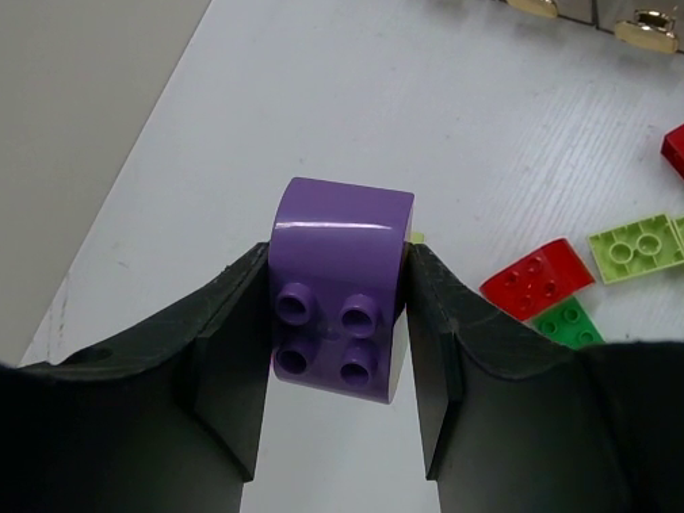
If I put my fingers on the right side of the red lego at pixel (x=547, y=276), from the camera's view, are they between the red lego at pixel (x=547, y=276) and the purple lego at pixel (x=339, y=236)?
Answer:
No.
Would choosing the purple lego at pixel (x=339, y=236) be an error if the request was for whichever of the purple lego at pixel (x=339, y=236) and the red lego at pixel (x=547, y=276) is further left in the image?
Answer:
No.
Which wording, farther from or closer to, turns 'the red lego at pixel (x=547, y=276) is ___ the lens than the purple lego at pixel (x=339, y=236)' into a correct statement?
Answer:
Farther from.
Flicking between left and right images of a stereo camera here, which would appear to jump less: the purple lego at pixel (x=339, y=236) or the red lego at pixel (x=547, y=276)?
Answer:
The red lego.
